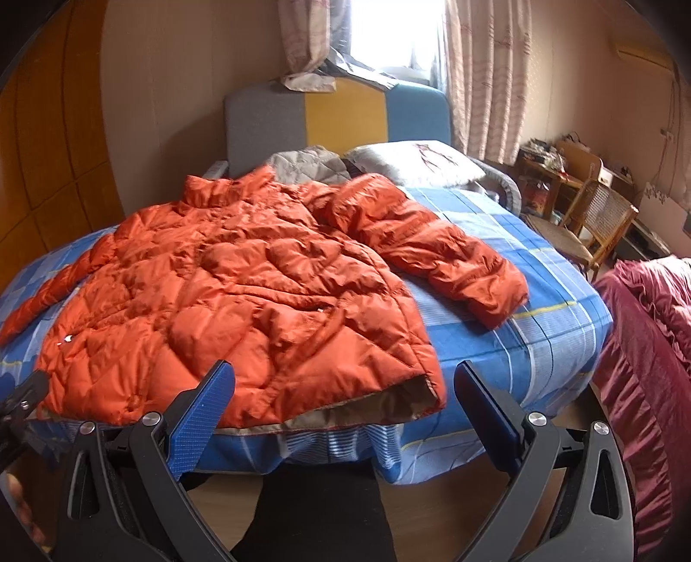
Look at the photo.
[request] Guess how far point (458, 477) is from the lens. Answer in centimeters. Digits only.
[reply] 57.7
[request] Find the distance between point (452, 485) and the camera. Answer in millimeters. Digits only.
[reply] 560
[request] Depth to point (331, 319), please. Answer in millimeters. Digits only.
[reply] 237
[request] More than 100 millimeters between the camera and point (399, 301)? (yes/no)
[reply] Yes
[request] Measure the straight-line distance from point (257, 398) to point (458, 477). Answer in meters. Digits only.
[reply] 0.727
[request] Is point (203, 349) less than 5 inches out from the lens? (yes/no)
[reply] No
